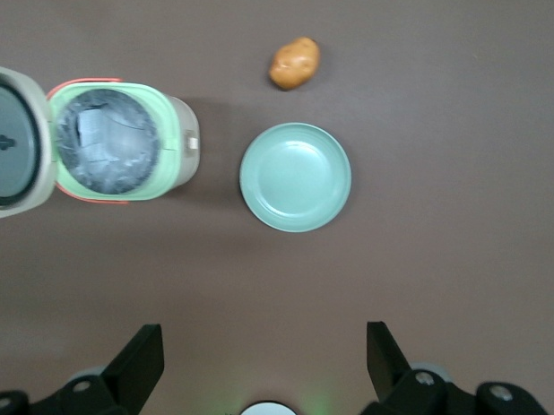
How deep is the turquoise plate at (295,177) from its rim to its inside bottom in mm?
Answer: 16
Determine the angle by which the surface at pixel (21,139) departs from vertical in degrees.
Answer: 48
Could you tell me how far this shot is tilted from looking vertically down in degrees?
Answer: 12
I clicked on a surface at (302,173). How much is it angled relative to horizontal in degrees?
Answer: 1
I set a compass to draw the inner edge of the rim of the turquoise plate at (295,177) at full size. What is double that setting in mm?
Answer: 186
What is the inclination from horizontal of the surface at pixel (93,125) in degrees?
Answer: 3
